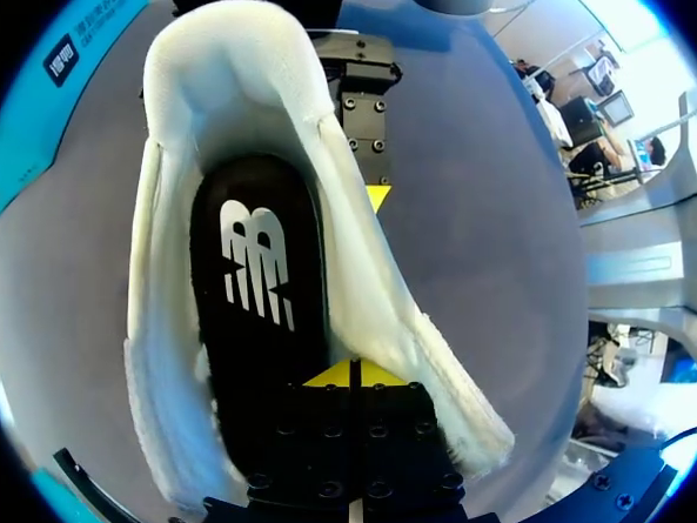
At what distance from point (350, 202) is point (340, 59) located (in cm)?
6.8

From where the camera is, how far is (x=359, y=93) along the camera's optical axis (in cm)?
9.5

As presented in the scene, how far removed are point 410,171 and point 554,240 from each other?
0.200 meters

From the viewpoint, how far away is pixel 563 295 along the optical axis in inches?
8.30

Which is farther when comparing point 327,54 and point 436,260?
point 436,260

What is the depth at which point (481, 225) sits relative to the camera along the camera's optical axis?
0.184 m

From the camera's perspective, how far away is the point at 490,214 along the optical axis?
0.189 m

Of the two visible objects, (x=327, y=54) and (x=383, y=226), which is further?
(x=383, y=226)

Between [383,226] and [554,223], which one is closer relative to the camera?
[383,226]

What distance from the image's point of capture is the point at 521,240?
19.6 centimetres

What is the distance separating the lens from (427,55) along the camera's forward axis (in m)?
0.202

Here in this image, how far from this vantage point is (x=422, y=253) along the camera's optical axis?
16.7 centimetres

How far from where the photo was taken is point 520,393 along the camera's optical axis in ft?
0.590

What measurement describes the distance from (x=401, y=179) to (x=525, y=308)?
0.168m

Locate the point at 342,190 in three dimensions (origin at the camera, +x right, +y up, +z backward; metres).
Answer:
(-0.002, 0.021, -0.072)

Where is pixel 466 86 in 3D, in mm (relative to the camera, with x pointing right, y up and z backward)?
(132, 202, -209)

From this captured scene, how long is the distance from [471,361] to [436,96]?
24.1 centimetres

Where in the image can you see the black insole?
(260,282)
